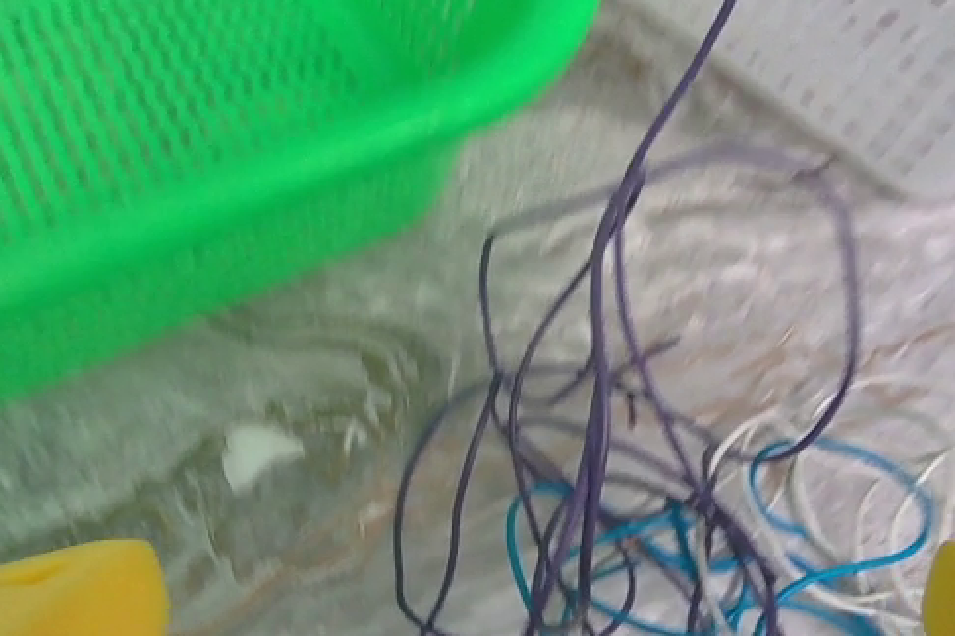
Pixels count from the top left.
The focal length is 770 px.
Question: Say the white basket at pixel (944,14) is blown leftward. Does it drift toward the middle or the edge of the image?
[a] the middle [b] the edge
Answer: a

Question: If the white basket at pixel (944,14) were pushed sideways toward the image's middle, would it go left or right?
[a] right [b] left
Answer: b

